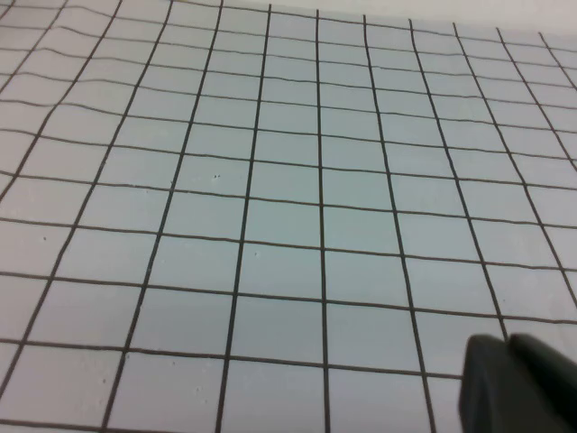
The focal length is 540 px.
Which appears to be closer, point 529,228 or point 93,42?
point 529,228

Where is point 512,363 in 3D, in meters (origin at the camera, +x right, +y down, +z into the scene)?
(0.042, 0.026, 0.100)

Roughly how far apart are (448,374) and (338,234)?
0.361 feet

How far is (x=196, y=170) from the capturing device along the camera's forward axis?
0.38 meters

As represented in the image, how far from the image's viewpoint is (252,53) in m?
0.50

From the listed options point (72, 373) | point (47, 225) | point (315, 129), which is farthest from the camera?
point (315, 129)

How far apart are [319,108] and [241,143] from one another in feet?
0.29

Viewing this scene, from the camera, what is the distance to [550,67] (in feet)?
1.91

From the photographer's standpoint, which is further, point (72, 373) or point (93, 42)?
point (93, 42)

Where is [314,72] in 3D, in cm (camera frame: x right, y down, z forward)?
(3.0, -13.7, 49.6)

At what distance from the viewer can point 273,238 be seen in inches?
13.54

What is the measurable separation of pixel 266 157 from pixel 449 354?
18.6cm

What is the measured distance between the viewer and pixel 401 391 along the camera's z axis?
11.21 inches

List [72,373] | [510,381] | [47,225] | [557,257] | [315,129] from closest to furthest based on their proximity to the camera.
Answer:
[510,381] < [72,373] < [47,225] < [557,257] < [315,129]

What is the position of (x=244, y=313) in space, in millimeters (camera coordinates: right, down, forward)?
(-20, 51, 301)

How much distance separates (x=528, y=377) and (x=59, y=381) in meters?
0.22

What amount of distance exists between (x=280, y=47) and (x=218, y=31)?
61 millimetres

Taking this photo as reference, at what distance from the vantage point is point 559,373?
96 millimetres

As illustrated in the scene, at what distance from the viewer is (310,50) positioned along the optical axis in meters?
0.52

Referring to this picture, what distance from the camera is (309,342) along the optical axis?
29.5cm

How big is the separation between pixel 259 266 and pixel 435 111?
0.25 m

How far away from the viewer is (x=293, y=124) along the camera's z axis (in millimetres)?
434

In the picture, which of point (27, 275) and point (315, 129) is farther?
point (315, 129)
